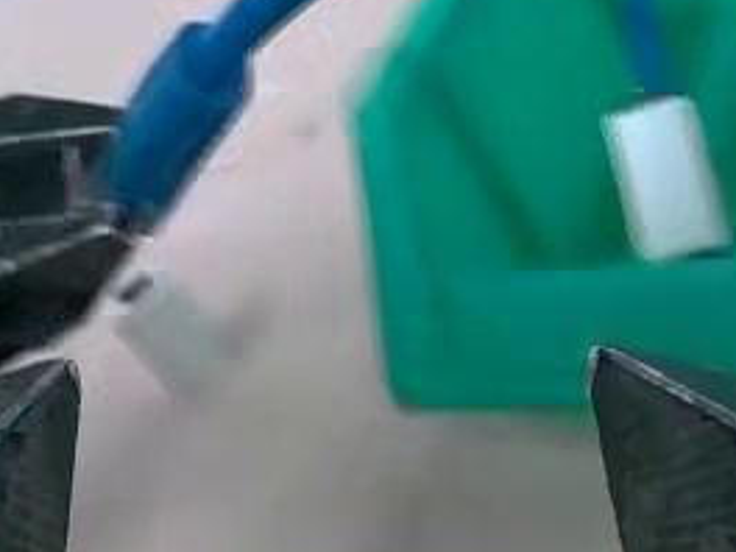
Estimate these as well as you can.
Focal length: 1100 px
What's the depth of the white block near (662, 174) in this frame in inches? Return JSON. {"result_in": 9.0}
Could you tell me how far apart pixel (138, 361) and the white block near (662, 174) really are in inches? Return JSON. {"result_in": 6.6}
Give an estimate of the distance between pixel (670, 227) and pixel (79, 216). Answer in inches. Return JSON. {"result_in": 5.2}
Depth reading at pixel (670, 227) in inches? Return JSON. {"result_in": 9.1}
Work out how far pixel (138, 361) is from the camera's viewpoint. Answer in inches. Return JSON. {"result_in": 12.9}
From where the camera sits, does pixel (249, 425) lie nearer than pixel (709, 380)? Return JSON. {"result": false}
